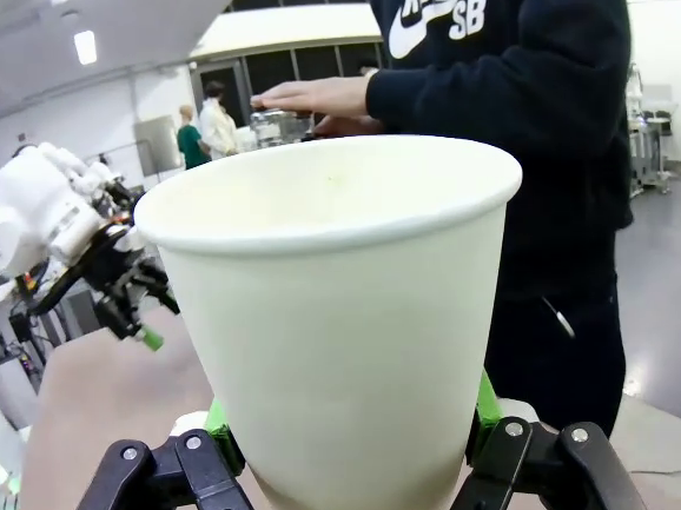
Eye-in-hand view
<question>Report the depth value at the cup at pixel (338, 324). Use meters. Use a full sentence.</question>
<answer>Measured from the camera, the cup at pixel (338, 324) is 0.07 m away.</answer>
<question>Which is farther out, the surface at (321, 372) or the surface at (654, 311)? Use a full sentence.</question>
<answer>Given the surface at (321, 372) and the surface at (654, 311), the farther one from the lens is the surface at (654, 311).</answer>
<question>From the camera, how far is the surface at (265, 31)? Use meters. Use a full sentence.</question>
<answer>The camera is separated from the surface at (265, 31) by 5.48 m.</answer>
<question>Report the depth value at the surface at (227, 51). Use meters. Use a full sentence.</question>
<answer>The surface at (227, 51) is at a depth of 5.45 m.</answer>
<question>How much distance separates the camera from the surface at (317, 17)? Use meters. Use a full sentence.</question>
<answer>From the lens, the surface at (317, 17) is about 5.75 m away.</answer>
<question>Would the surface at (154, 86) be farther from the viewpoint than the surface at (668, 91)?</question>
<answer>Yes</answer>
